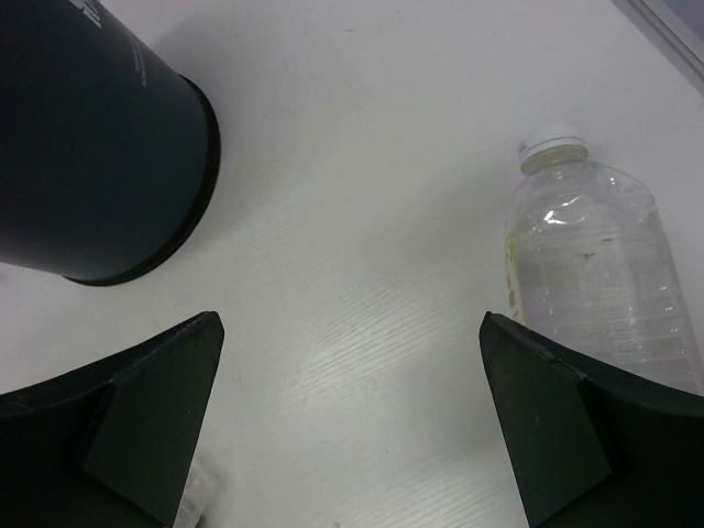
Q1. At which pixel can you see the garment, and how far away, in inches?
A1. I can't tell, because I don't see any garment.

Q2. Depth of pixel (161, 210) from the viewer, in inches? Tell me briefly.
A2. Depth: 14.1 inches.

Q3. How far away does the white cap sit from the point where this was shot, in inches? Tell me briefly.
A3. It's roughly 10.4 inches from the lens.

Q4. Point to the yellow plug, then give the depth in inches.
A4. I can't find the yellow plug in this picture.

Q5. Report the depth value at pixel (72, 275). Answer in inches. Tell me briefly.
A5. Maybe 14.9 inches.

